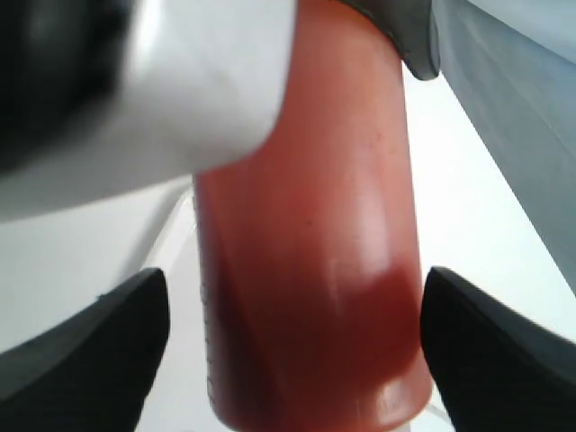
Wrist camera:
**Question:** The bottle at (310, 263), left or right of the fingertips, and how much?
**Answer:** right 0.4cm

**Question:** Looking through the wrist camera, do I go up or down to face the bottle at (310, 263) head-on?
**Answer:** up

